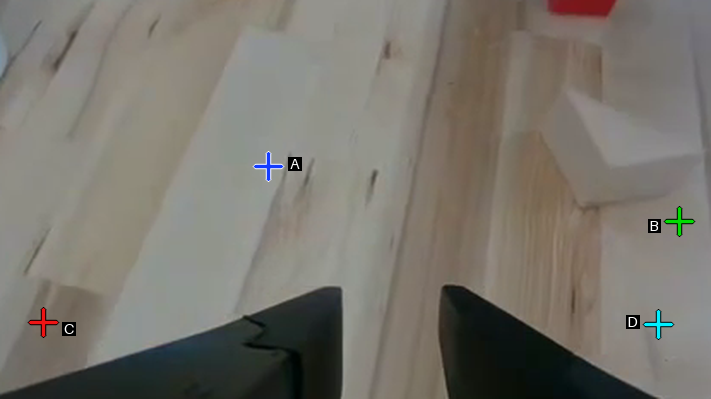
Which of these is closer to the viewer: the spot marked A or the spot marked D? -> The spot marked D.
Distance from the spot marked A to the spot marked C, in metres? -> ~0.105 m.
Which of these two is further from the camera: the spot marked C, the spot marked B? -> The spot marked B.
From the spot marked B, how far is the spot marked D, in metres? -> ~0.048 m.
